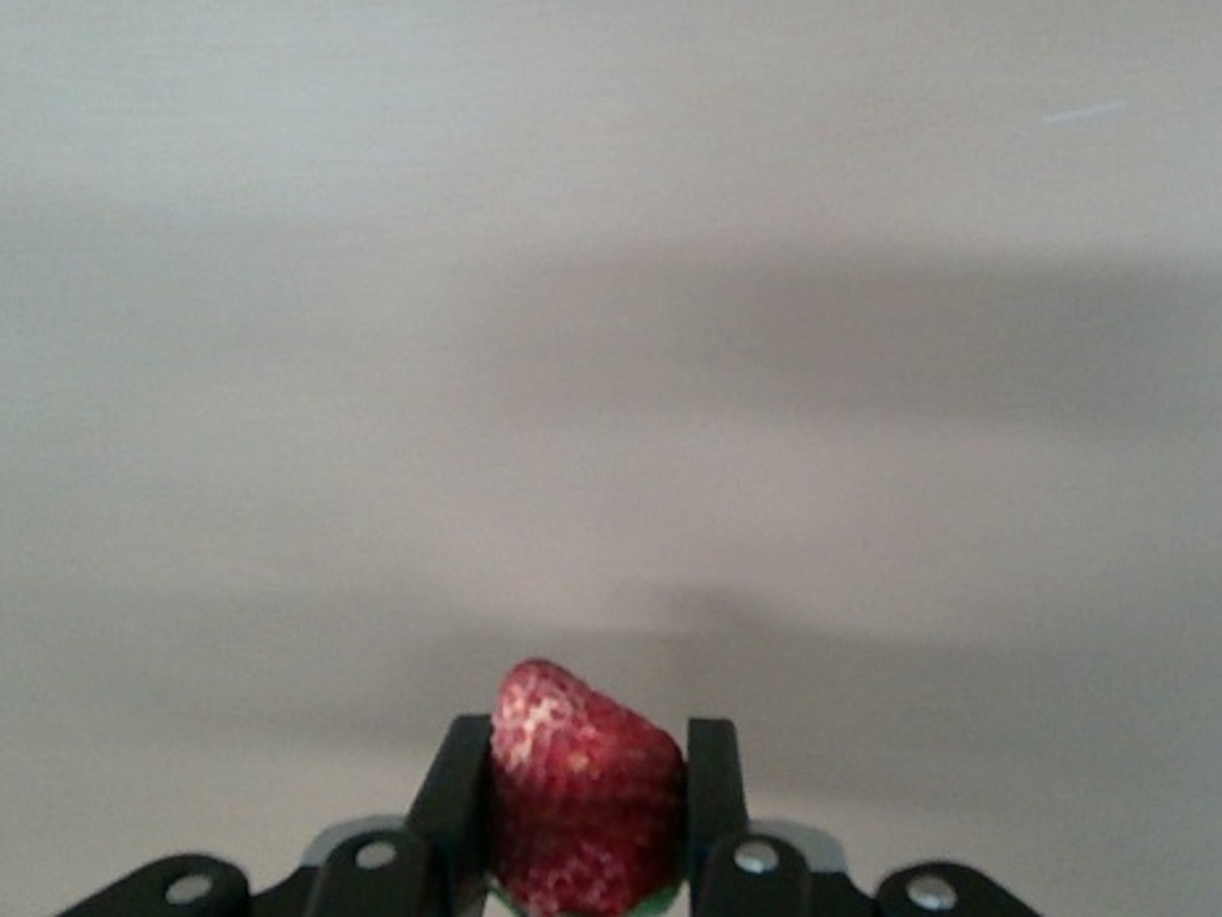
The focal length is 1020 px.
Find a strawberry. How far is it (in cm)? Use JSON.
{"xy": [591, 778], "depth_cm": 13.7}
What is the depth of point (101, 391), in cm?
19.9
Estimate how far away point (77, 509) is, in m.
0.204
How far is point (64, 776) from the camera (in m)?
0.217
